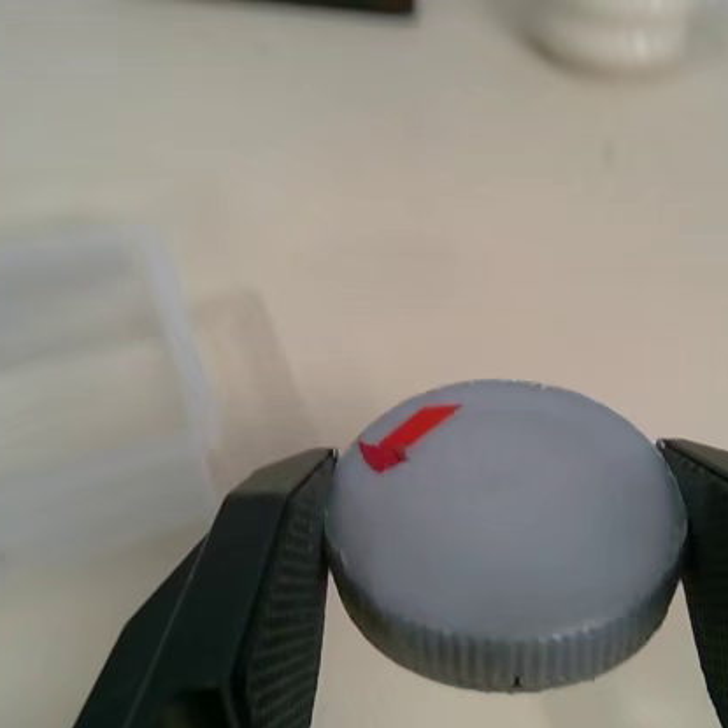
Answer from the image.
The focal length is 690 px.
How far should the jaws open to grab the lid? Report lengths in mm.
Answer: ~47 millimetres
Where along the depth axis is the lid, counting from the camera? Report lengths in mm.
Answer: ~86 millimetres
